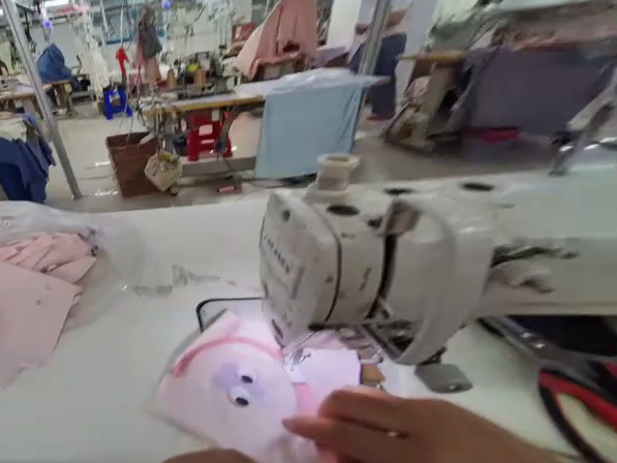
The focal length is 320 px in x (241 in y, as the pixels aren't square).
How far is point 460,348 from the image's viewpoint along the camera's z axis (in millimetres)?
394

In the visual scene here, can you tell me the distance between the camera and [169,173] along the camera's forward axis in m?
1.612

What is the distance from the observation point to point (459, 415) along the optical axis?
267 millimetres

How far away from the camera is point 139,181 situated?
1.748 meters

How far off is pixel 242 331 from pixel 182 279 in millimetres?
104

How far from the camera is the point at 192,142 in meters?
2.115

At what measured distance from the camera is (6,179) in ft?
4.119

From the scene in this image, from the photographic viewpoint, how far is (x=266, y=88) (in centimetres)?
171.0

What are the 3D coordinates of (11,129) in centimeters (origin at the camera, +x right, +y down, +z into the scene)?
(-132.4, -66.8, 112.2)

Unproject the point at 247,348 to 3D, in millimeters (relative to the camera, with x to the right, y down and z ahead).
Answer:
(-50, 141, 326)

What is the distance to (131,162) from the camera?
1.690m

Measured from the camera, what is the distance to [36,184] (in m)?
1.306

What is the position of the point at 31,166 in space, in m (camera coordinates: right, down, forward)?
(-1.266, -0.417, 1.225)

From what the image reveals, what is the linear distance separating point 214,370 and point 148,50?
154.4 cm
